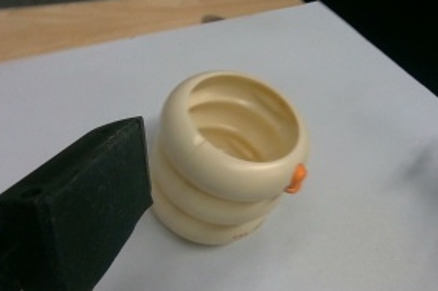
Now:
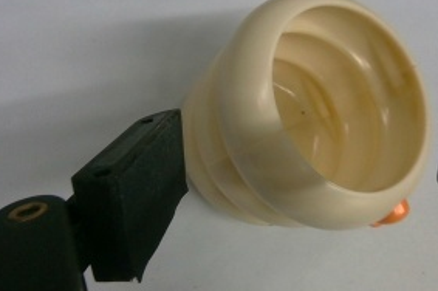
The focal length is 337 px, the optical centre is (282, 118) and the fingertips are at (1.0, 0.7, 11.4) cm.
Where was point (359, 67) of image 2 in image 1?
[250, 108]
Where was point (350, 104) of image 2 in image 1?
[261, 139]
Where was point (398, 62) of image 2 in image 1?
[273, 97]
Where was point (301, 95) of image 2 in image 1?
[229, 150]
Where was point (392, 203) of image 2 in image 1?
[292, 167]
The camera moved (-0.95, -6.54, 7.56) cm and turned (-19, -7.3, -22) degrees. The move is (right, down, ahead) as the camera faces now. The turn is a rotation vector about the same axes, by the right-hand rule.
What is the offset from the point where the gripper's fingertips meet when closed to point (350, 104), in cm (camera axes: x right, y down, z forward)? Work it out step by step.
Same point in image 1: (261, 139)
Lens distortion: small
Without the rotation = (261, 139) rotated by (19, 7.3, 22) degrees = (319, 26)
Shift in y = 26 - 104 = -78 px
Pixels from centre = 26 - 118 = -92 px
Depth = (focal length * move down - pixels from centre * move ahead) / shift = (337 * (-6.54) - (-92) * 7.56) / (-78) = (-2203.98 - (-695.52)) / (-78) = -1508.46 / (-78) = 19.3 cm
Right of the camera = (x - centre x) * depth / focal length = (350 - 282) * 19.3 / 337 = 3.9 cm
Down from the camera = (y - centre y) * depth / focal length = (104 - 118) * 19.3 / 337 = -0.8 cm
From the fingertips = (right, down, depth) - fingertips = (3.9, -0.8, 19.3) - (1.0, 0.7, 11.4) = (2.9, -1.5, 7.9) cm
If I closed now, would that point be between the fingertips? no
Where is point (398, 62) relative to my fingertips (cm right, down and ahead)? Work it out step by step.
Same point in image 1: (273, 97)
Lens distortion: small
Without the rotation = (273, 97) rotated by (19, 7.3, 22) degrees = (348, -13)
Shift in y = -13 - 62 = -75 px
Pixels from centre = -13 - 118 = -131 px
Depth = (focal length * move down - pixels from centre * move ahead) / shift = (337 * (-6.54) - (-131) * 7.56) / (-75) = (-2203.98 - (-990.36)) / (-75) = -1213.62 / (-75) = 16.2 cm
Right of the camera = (x - centre x) * depth / focal length = (398 - 282) * 16.2 / 337 = 5.6 cm
Down from the camera = (y - centre y) * depth / focal length = (62 - 118) * 16.2 / 337 = -2.7 cm
From the fingertips = (right, down, depth) - fingertips = (5.6, -2.7, 16.2) - (1.0, 0.7, 11.4) = (4.6, -3.4, 4.8) cm
If I closed now, would that point be between the fingertips? no
